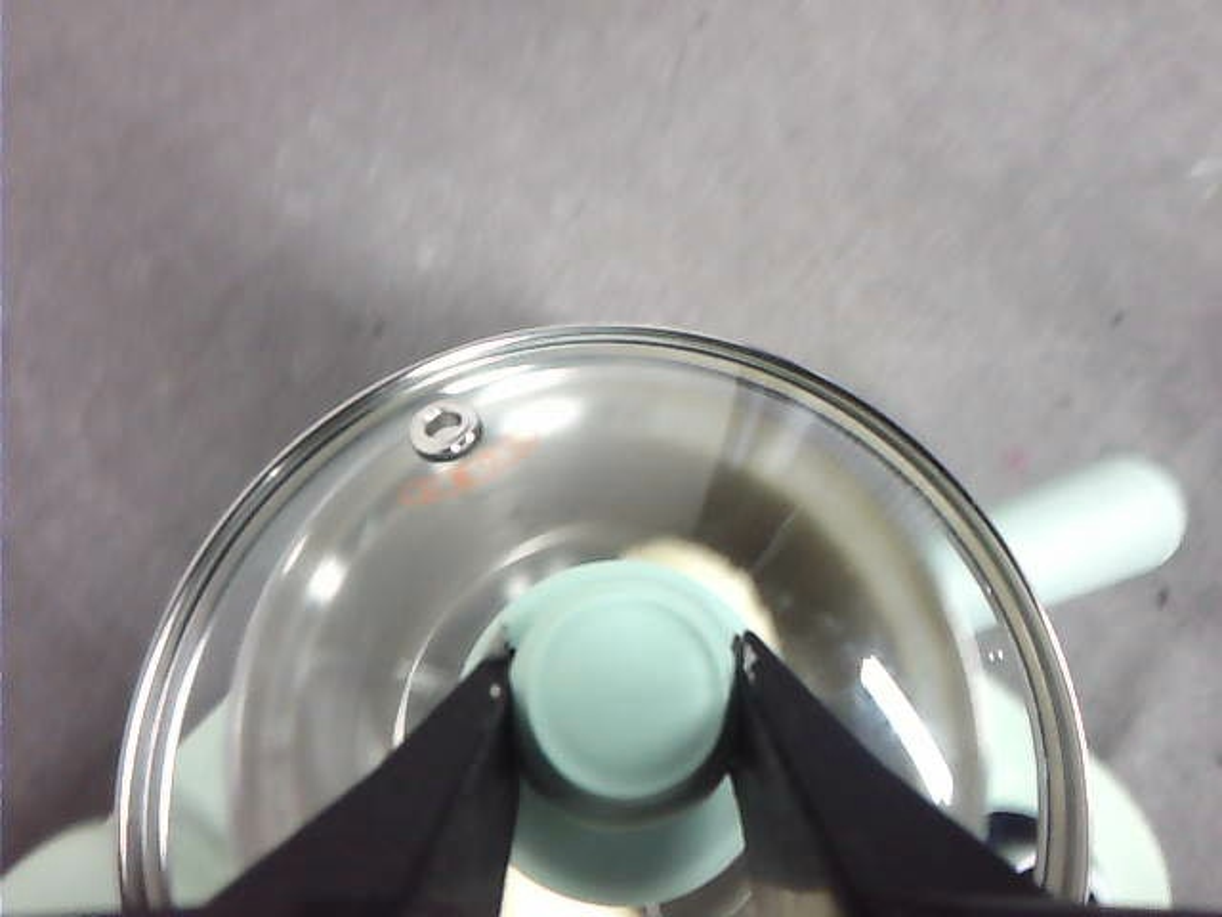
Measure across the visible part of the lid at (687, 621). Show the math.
Actual span ≈ 15.6 cm
Edge pixels: (163, 621), (1045, 621)
Span in pixels = 1045 − 163 = 882 px
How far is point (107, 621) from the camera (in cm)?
31.9
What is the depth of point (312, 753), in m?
0.161
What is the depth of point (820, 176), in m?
0.407
